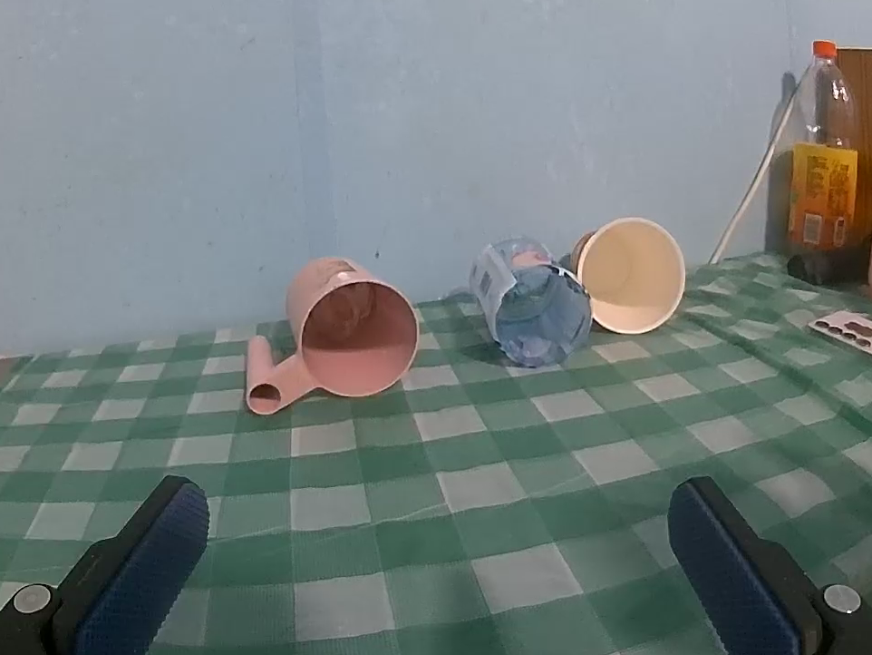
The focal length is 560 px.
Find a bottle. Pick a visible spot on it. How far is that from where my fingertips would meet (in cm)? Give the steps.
Where the fingertips would meet: at (432, 460), depth ~ 13.1 cm
Bottle: at (531, 300), depth ~ 35.6 cm
Ahead = object depth - fingertip depth = 35.6 - 13.1 = 22.5 cm
Right of the fingertips ~ 6.3 cm
Down from the fingertips ~ -4.4 cm
Total distance = sqrt(ahead**2 + right**2 + down**2) = sqrt(22.5**2 + 6.3**2 + (-4.4)**2) = 23.8 cm
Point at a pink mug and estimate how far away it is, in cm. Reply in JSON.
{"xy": [355, 329], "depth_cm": 40.2}
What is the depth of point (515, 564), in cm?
20.0
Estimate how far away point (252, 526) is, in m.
0.22
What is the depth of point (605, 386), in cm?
33.3
